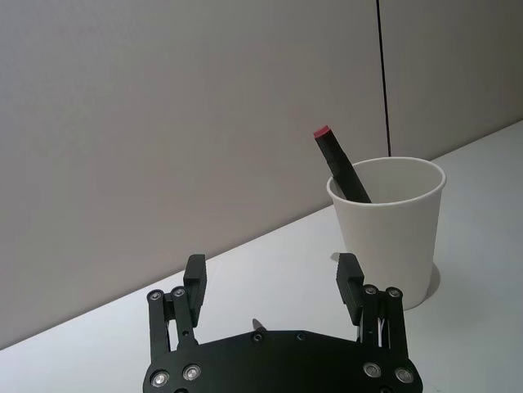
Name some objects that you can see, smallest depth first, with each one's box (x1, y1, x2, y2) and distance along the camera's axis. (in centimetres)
1. white paper cup: [327, 157, 446, 309], 23.4 cm
2. black marker: [314, 125, 371, 203], 27.0 cm

